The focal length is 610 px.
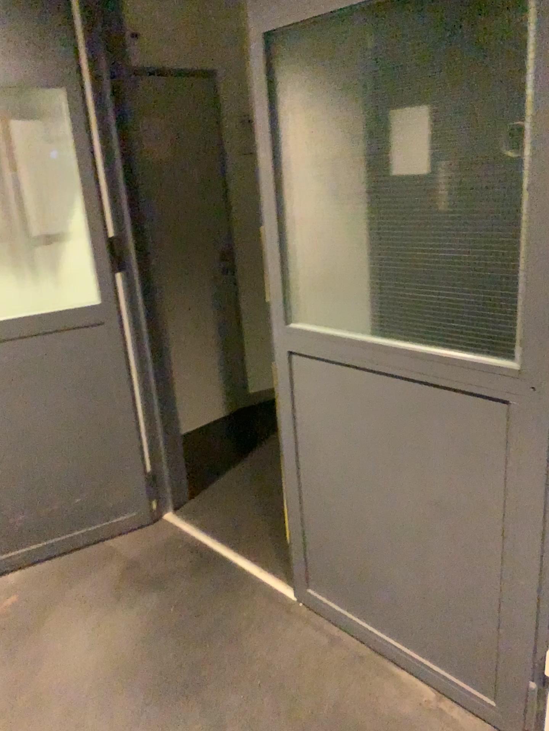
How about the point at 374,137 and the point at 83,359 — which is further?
the point at 83,359

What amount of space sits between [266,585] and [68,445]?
0.98 meters

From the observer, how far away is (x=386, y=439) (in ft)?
5.51

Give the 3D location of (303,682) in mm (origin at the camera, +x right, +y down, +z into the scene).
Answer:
(91, 992, 1862)

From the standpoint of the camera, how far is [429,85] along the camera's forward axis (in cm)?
133

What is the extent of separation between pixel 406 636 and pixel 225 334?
2.41 m

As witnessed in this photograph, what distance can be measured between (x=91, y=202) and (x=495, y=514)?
6.00 feet

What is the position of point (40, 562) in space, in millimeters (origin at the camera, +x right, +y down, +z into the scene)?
(-970, 854, 2543)

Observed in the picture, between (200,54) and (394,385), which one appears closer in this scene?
(394,385)

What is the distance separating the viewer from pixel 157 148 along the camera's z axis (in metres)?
3.29

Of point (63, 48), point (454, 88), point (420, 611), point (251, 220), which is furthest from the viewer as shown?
point (251, 220)

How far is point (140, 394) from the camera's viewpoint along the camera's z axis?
8.71ft

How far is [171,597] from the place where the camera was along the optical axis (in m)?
2.30

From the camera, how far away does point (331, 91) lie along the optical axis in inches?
59.4

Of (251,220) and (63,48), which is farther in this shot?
(251,220)

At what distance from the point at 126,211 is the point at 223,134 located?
1.38 m

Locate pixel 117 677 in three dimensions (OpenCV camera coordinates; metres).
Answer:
(-0.50, 1.02, 1.95)

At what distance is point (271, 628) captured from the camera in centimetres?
209

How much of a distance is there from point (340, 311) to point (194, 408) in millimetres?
2224

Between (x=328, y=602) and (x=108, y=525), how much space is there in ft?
3.65

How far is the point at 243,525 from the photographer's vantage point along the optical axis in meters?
2.71

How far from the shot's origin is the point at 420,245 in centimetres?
146

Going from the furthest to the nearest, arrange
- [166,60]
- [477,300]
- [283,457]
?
[166,60], [283,457], [477,300]
